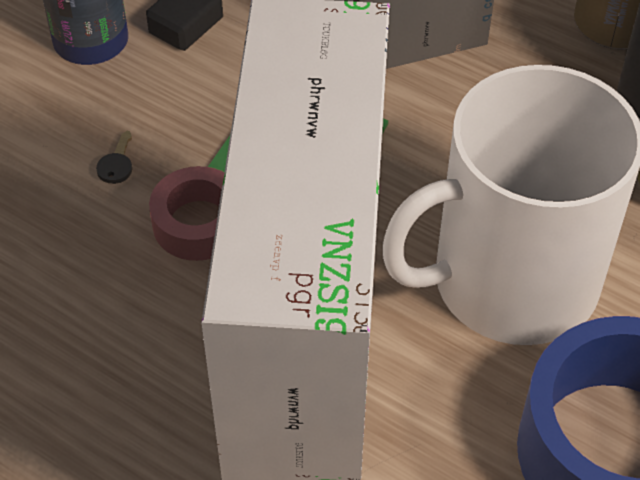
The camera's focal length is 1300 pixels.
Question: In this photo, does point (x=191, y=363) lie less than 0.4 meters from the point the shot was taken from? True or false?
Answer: False

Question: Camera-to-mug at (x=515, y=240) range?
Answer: 0.604 meters

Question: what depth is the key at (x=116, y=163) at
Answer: 0.740 meters

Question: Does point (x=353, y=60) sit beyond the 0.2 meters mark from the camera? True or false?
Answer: True

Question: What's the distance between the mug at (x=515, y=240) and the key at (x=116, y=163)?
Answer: 0.251 meters

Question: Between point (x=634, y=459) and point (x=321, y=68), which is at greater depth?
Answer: Point (x=634, y=459)

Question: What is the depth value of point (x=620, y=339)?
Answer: 0.622 meters

